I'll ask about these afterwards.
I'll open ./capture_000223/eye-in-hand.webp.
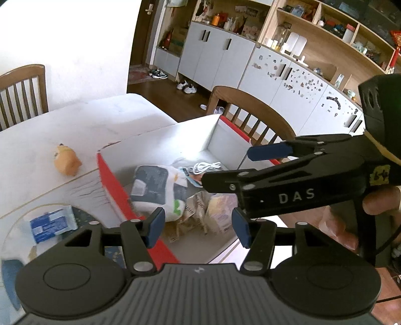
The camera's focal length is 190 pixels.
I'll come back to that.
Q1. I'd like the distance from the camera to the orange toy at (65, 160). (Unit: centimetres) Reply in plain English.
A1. I'd say 29.0 cm.

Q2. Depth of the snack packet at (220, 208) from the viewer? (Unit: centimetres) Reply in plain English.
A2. 29.0 cm from the camera.

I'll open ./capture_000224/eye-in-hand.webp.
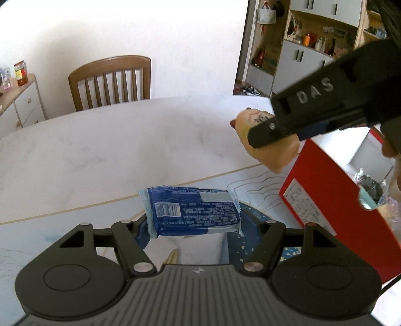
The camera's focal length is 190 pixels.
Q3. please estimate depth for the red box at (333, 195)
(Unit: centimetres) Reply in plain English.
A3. I'd say 17.6 cm.

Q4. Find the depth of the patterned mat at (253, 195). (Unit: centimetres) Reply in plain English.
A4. The camera is 26.9 cm from the patterned mat at (253, 195).

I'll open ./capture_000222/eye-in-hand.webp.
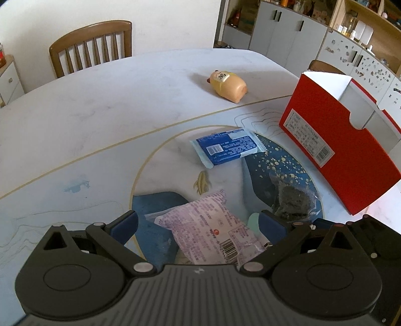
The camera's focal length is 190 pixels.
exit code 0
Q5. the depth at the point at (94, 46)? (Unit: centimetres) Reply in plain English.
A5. 73.6 cm from the camera.

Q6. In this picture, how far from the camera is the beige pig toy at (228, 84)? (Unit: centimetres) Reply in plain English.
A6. Looks like 29.6 cm.

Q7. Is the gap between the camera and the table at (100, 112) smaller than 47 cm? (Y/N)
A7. Y

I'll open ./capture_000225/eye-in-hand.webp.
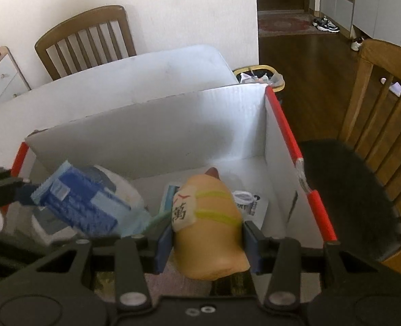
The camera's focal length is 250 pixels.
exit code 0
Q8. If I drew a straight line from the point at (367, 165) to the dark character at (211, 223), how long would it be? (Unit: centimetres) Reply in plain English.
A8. Looks like 69.1 cm.

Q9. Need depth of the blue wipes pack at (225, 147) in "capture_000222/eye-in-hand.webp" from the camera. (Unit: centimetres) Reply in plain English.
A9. It's 23.8 cm away.

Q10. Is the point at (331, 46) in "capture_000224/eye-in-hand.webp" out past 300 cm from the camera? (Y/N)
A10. N

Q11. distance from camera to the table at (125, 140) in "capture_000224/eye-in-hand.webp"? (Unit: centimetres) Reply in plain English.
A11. It's about 33.4 cm away.

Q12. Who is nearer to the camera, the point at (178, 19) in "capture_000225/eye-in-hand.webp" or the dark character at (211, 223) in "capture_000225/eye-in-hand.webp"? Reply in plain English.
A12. The dark character at (211, 223) in "capture_000225/eye-in-hand.webp" is closer to the camera.

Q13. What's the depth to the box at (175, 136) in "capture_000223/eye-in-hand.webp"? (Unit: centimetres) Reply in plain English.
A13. About 36.0 cm.

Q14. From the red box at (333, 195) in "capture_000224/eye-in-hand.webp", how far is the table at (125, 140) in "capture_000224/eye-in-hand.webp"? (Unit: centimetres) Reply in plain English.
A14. Straight line: 34.6 cm.

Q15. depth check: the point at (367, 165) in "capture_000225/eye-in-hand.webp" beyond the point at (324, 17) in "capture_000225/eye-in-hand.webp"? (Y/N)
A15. N

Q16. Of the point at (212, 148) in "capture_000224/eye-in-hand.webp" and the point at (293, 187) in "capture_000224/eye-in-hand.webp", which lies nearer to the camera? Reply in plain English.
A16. That's the point at (293, 187) in "capture_000224/eye-in-hand.webp".

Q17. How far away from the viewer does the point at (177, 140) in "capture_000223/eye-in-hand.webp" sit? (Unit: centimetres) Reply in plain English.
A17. I'd say 37.1 cm.

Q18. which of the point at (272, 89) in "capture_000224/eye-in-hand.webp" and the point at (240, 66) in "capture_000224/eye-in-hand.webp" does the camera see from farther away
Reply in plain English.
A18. That would be the point at (240, 66) in "capture_000224/eye-in-hand.webp".

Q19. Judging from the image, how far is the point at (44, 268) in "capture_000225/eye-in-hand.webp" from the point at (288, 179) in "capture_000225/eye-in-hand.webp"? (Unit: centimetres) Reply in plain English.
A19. Just about 18.8 cm.

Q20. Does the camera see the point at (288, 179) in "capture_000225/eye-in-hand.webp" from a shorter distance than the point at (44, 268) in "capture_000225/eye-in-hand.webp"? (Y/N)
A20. N

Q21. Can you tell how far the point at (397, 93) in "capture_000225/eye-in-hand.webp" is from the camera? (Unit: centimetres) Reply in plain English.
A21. I'd estimate 137.1 cm.

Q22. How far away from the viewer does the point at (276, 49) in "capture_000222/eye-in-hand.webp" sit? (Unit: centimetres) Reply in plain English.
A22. Looks like 187.0 cm.

